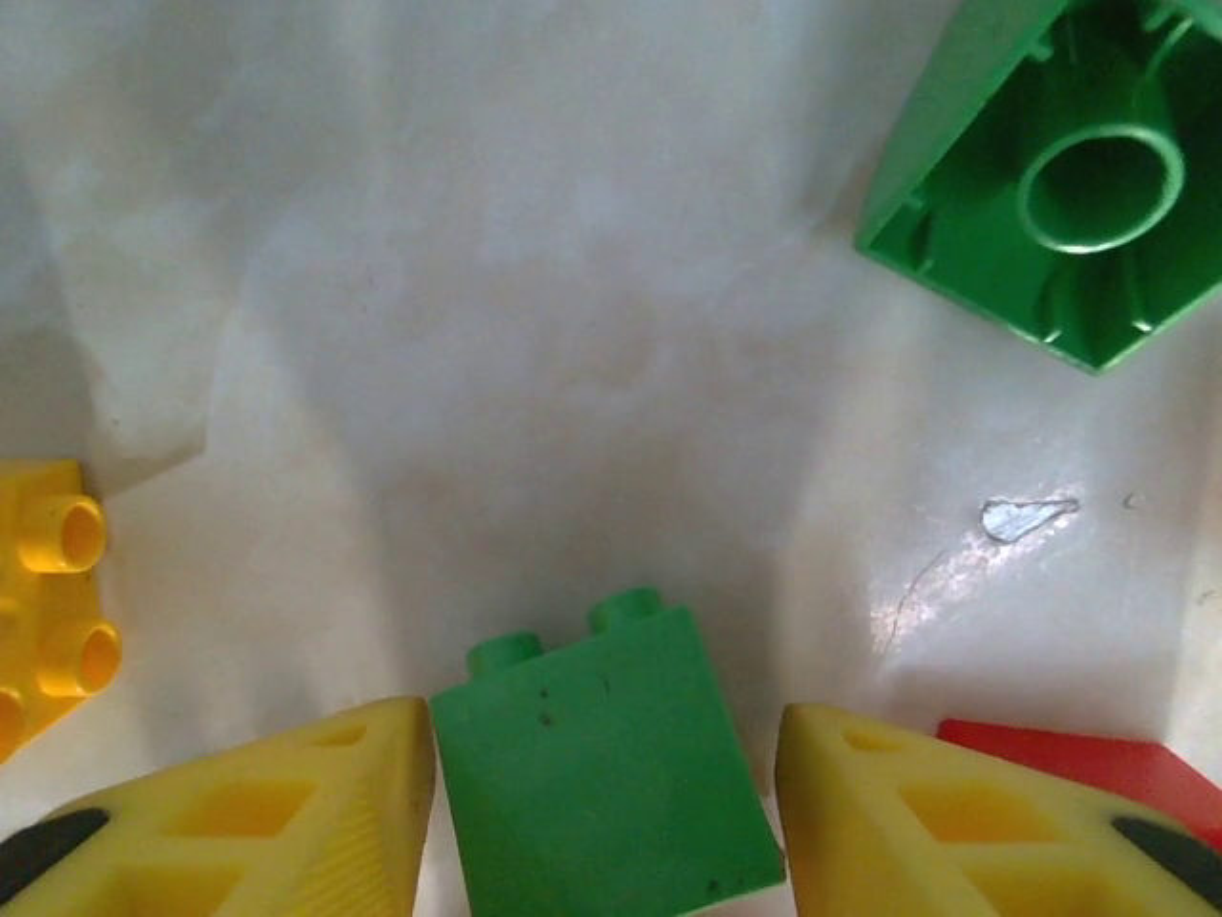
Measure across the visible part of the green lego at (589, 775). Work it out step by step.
Real size ≈ 3.1 cm
Opposite edges: (454, 821), (731, 728)
Size in pixels = sqrt((731 - 454)^2 + (821 - 728)^2) = 292 px
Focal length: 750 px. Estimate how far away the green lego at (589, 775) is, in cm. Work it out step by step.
Depth = focal length * real size / size in pixels = 750 * 3.1 / 292 = 8.0 cm
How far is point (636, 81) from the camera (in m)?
0.086
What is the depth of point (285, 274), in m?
0.091
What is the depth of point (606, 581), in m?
0.098
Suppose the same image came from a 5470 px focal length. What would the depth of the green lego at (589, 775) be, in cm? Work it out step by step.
Depth = focal length * real size / size in pixels = 5470 * 3.1 / 292 = 58.1 cm
